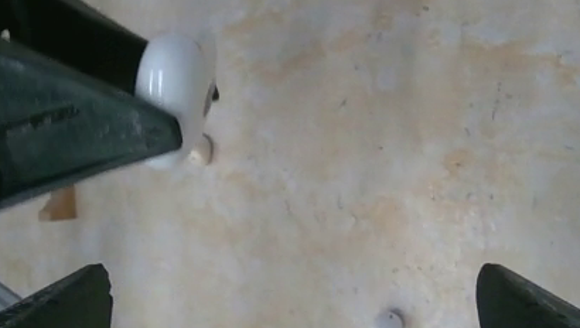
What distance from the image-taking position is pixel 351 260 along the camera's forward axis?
32.2 cm

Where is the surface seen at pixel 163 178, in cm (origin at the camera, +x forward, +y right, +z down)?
(44.3, -9.0, 1.1)

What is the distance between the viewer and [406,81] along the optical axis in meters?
0.292

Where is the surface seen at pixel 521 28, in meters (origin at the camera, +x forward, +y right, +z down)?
(0.251, 0.096, -0.055)

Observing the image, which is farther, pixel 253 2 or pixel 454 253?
pixel 253 2

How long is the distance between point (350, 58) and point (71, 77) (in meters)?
0.154

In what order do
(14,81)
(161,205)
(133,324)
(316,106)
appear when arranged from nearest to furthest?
(14,81), (316,106), (161,205), (133,324)

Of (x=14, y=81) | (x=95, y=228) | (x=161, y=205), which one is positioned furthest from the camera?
(x=95, y=228)

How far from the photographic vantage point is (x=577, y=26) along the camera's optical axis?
0.235m

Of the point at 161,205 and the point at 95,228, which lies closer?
the point at 161,205

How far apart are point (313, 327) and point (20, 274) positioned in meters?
0.423

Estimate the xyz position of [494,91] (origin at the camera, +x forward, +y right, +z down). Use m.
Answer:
(0.261, 0.088, -0.031)

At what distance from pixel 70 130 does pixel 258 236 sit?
180 millimetres

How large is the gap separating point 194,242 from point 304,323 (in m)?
0.110

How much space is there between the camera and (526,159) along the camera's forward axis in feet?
0.824

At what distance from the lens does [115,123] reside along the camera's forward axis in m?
0.210

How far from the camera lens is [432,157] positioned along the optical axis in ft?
0.931

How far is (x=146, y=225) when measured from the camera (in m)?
0.463

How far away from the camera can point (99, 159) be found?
0.706 ft

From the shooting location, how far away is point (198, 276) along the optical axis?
0.420 meters

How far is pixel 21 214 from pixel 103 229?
0.170 metres

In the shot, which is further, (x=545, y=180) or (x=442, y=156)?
(x=442, y=156)

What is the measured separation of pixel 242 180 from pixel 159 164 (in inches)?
6.30
